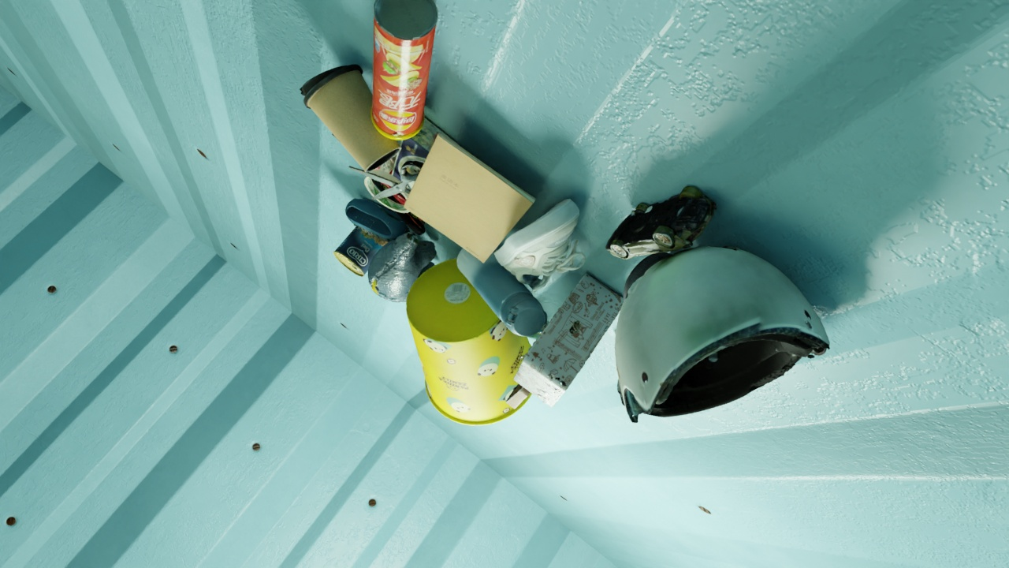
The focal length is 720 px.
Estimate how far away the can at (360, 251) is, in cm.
143.5
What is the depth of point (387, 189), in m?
1.12
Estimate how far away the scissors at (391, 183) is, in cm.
107.3
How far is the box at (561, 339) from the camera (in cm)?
114.9
